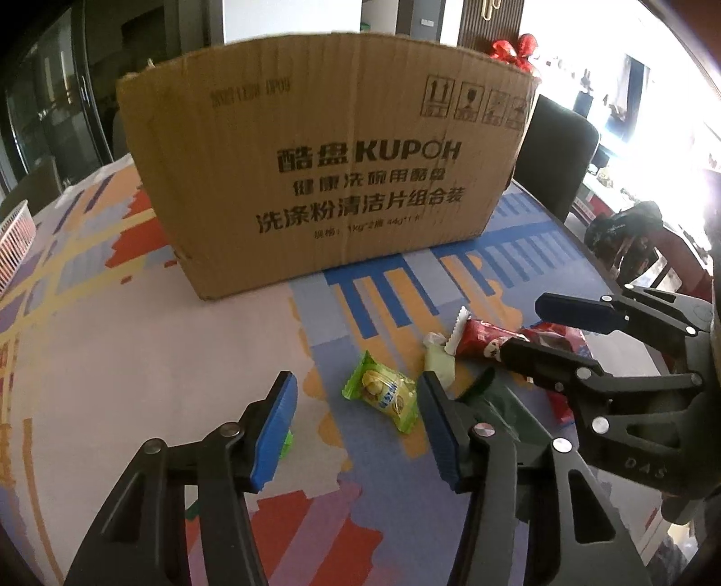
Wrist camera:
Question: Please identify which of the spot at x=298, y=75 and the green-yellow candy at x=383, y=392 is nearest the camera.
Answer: The spot at x=298, y=75

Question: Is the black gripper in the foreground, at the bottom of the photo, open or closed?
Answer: It is open.

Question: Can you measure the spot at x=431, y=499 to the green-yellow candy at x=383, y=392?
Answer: 6.5 cm

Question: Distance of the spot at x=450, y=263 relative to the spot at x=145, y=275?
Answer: 25.5 cm

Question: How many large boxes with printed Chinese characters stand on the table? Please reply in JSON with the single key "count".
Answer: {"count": 1}

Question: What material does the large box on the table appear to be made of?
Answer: The large box appears to be made of brown corrugated cardboard.

